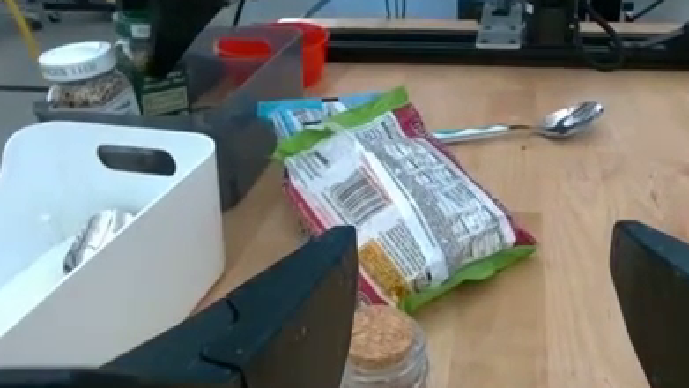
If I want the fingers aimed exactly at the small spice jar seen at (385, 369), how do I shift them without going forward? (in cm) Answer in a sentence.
For the TCP to aim directly at the small spice jar seen at (385, 369), the required in-plane correction is 2.7 cm left and 10.0 cm down.

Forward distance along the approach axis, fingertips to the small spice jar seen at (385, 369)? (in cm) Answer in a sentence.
Along the tool axis, the small spice jar seen at (385, 369) sits beyond the tool tip by 7.7 cm.

